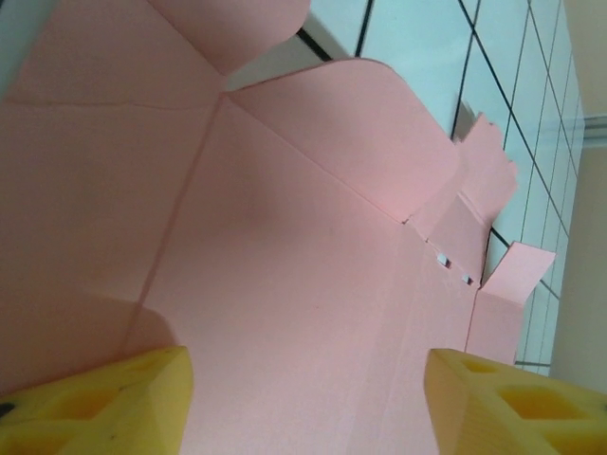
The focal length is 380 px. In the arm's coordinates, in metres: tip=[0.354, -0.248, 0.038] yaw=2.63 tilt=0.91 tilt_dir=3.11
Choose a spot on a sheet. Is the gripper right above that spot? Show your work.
Sheet: pixel (285, 237)
Going straight down, the gripper lands at: (232, 336)
Gap right in the image ~ 0.022 m
Gap up in the image ~ 0.028 m
Image right, in the arm's axes = (cos(yaw), sin(yaw)) = (cos(2.63), sin(2.63)) = (-0.872, 0.490)
Image up, in the arm's axes = (-sin(yaw), cos(yaw)) = (-0.490, -0.872)
Move = gap right * image right + gap up * image up = 0.022 * (-0.872, 0.490) + 0.028 * (-0.490, -0.872) = (-0.033, -0.014) m
Target = tip + move = (0.354, -0.248) + (-0.033, -0.014) = (0.321, -0.262) m
Length of the move = sqrt((-0.033)**2 + (-0.014)**2) = 0.036 m
Lined up (within 0.02 m)? 0.036 >= 0.02, so no
